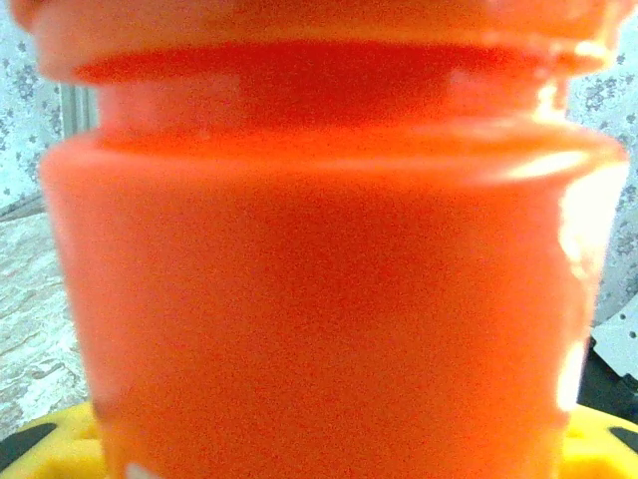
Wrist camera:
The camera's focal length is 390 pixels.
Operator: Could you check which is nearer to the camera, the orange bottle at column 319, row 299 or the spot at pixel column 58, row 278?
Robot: The orange bottle at column 319, row 299.
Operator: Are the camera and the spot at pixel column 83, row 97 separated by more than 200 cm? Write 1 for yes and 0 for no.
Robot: 0
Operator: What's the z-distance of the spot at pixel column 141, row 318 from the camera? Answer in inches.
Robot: 1.9 in.
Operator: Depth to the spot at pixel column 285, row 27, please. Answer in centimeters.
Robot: 4.3 cm.
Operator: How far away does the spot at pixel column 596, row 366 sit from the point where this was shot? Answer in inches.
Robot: 14.5 in.
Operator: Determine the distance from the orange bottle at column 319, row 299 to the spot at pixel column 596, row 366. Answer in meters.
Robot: 0.433 m.
